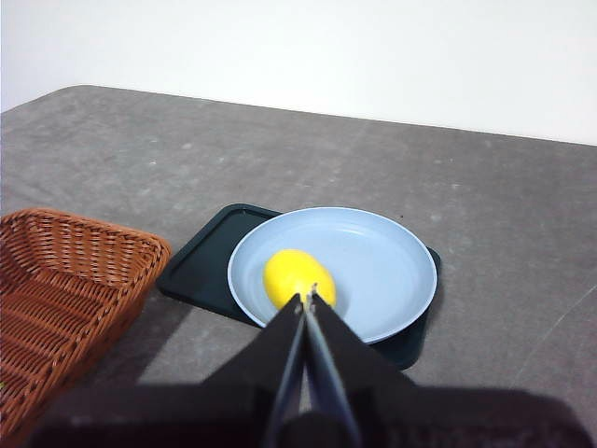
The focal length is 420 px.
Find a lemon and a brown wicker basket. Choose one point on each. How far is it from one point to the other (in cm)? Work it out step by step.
Lemon: at (291, 274), depth: about 35.9 cm
Brown wicker basket: at (56, 280), depth: about 43.5 cm
Difference in the image plane: about 24.5 cm
Depth difference = 43.5 - 35.9 = 7.6 cm
Total distance = sqrt(difference in the image plane^2 + depth difference^2) = sqrt(24.5^2 + 7.6^2) = 25.7 cm
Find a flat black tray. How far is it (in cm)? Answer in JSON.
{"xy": [201, 261], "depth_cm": 45.8}
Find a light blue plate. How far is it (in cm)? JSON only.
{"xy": [392, 252], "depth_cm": 44.5}
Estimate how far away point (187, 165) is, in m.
0.646
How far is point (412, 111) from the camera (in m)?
0.740
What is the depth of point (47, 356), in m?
0.359
